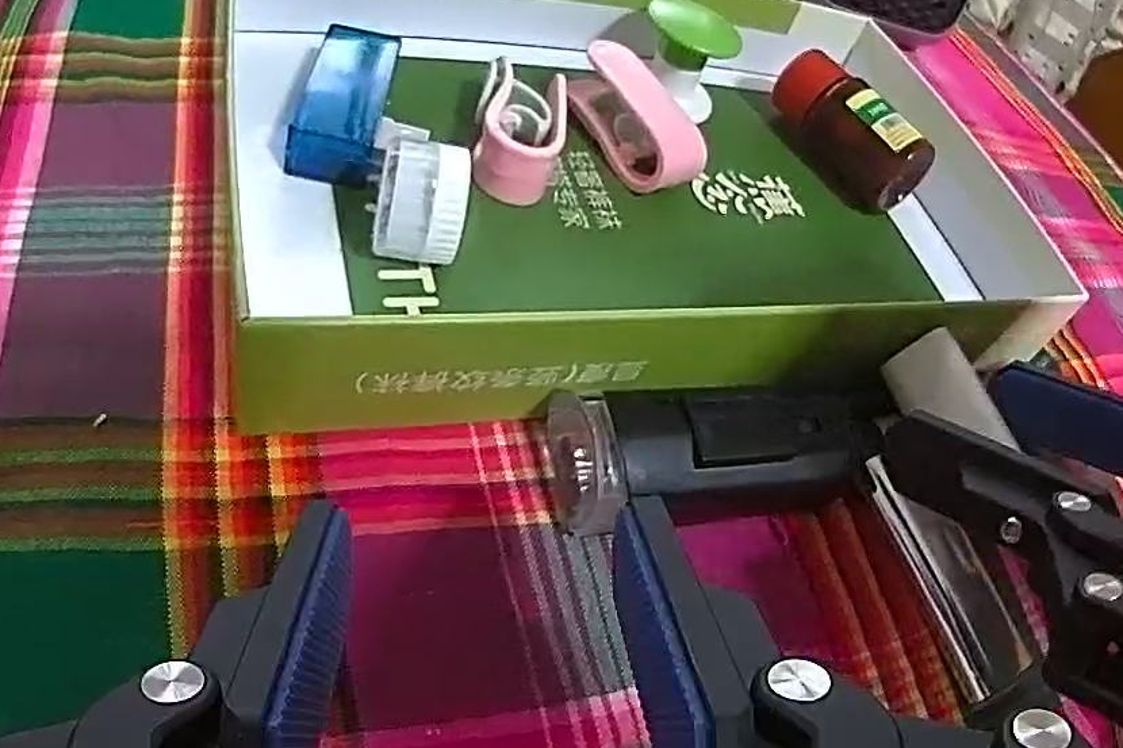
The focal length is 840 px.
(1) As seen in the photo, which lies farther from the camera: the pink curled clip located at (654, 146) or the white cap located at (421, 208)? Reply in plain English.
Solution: The pink curled clip is farther.
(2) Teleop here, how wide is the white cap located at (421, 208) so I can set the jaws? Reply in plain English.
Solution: Just about 1.9 centimetres.
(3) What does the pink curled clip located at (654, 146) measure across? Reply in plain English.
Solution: Somewhere near 2.5 centimetres.
